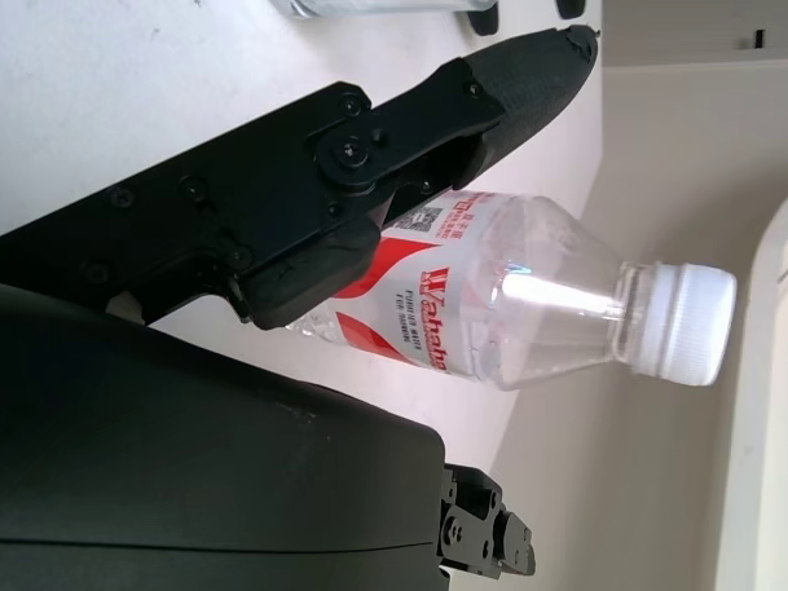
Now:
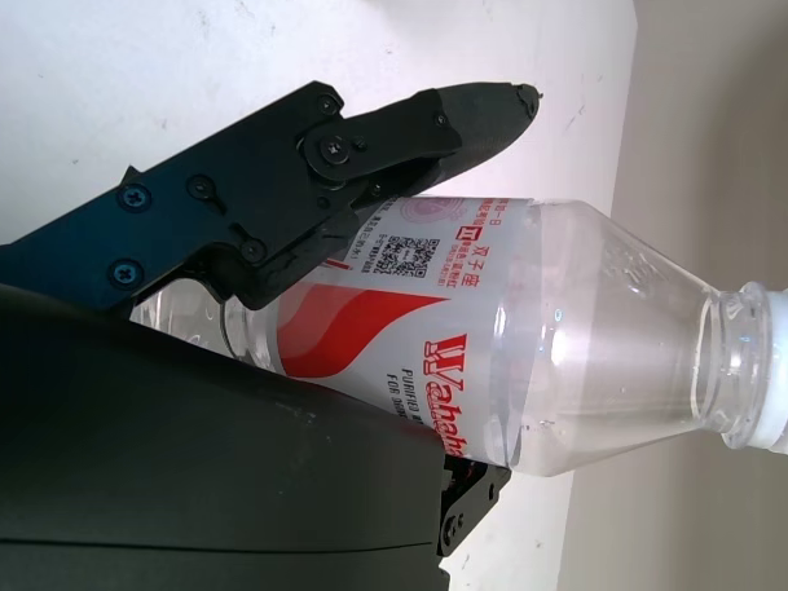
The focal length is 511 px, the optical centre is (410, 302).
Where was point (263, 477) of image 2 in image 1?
on the gripper
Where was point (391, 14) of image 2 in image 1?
[346, 56]
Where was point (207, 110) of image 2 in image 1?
[14, 89]
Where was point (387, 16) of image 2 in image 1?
[341, 56]
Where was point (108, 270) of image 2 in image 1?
on the gripper
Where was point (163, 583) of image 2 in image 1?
on the gripper
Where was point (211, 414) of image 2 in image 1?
on the gripper
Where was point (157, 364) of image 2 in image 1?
on the gripper
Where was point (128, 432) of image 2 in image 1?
on the gripper
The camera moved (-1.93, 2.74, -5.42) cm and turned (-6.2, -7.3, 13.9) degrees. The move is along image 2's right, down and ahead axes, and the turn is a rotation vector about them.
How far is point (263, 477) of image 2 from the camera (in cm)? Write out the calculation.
Match in image 1: it moves with the camera, so can't triangulate
Depth by eye ≈ 6.3 cm
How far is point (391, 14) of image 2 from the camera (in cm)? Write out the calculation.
Match in image 1: (346, 56)
Lens distortion: small
Without the rotation = (346, 56) rotated by (6.2, 7.3, -13.9) degrees = (343, 5)
Parallax in x = 343 - 391 = -48 px
Pixels from centre = 343 - 410 = -67 px
Depth = (focal length * move right - pixels from centre * move ahead) / parallax = (511 * (-1.93) - (-67) * (-5.42)) / (-48) = (-986.23 - 363.14) / (-48) = -1349.37 / (-48) = 28.1 cm
